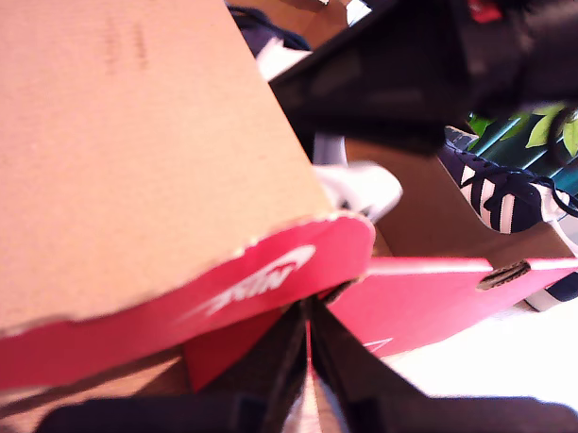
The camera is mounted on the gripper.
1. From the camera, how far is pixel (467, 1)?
about 14.6 cm
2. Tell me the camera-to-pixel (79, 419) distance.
about 5.5 cm
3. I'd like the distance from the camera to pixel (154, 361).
about 19.1 cm
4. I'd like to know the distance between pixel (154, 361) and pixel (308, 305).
about 10.2 cm
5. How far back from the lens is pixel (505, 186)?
about 43.5 cm
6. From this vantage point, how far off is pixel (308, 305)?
about 12.3 cm
